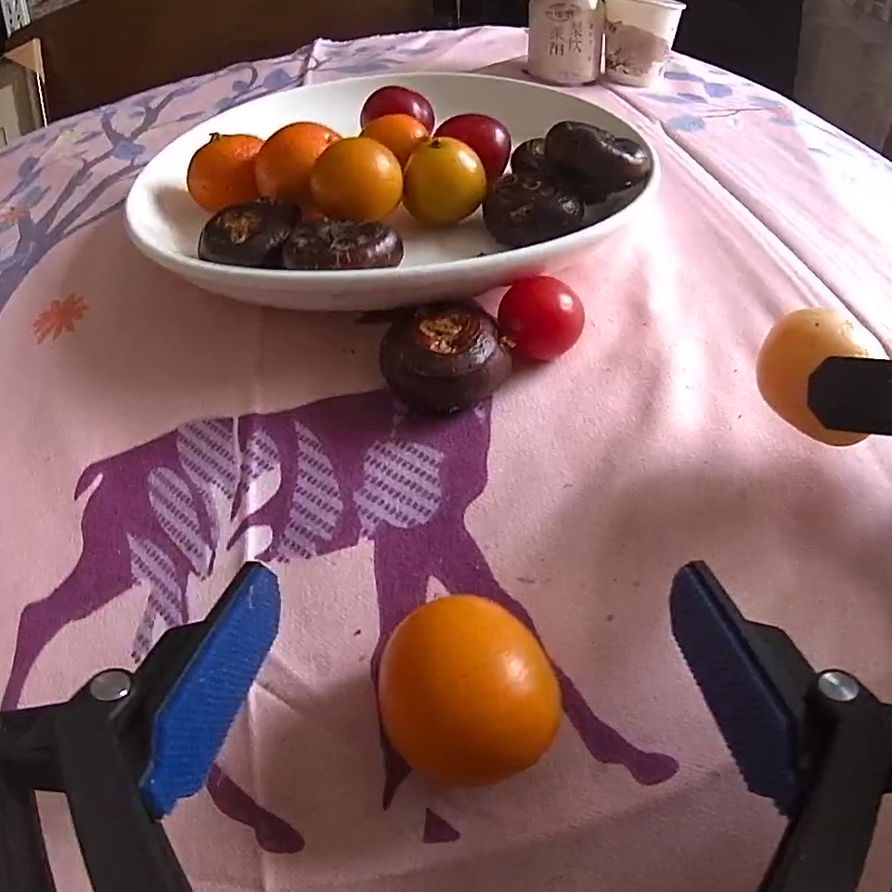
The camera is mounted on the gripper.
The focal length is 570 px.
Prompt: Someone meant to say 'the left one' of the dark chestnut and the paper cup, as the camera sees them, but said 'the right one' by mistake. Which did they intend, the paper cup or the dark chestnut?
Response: the dark chestnut

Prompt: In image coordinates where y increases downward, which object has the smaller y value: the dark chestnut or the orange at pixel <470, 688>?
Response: the dark chestnut

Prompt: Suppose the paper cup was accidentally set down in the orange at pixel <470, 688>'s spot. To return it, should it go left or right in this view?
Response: right

